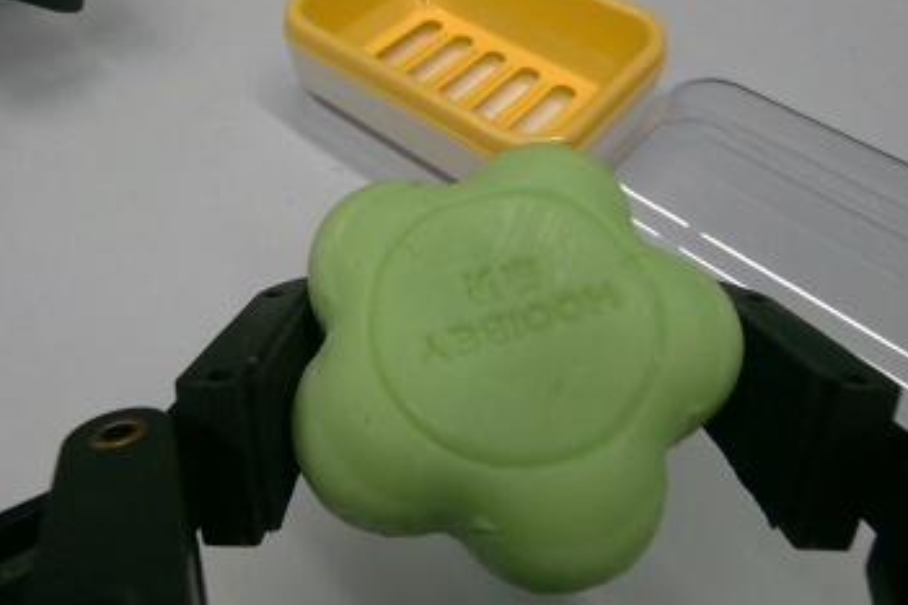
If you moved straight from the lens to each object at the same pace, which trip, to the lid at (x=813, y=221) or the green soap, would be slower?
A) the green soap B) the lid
B
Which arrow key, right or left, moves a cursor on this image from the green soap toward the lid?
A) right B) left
A
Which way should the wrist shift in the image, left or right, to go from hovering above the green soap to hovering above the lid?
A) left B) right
B
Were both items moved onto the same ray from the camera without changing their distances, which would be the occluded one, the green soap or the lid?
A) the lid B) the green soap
A
